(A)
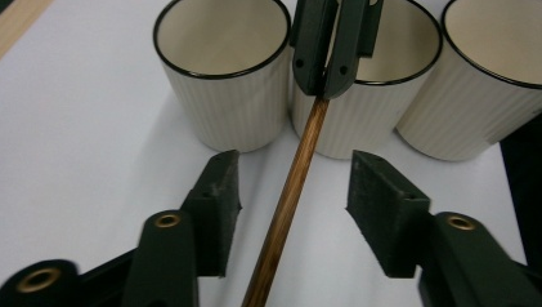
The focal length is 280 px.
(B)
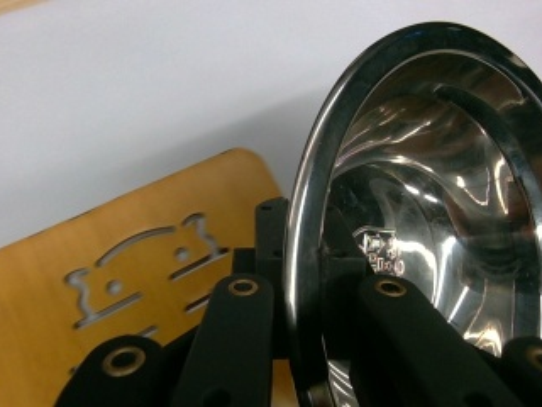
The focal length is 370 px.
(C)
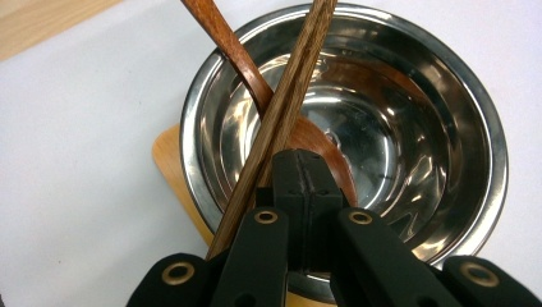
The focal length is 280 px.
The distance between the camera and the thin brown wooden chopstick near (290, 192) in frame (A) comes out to 0.086 m.
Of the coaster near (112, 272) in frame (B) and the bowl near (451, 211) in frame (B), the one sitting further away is the coaster.
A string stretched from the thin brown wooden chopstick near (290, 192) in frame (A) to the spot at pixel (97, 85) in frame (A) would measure 0.281 m.
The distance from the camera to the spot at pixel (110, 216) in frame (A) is 0.218 m.
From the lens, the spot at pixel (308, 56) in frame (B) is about 0.209 m away.
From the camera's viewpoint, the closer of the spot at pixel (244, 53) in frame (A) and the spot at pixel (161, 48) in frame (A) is the spot at pixel (161, 48) in frame (A).
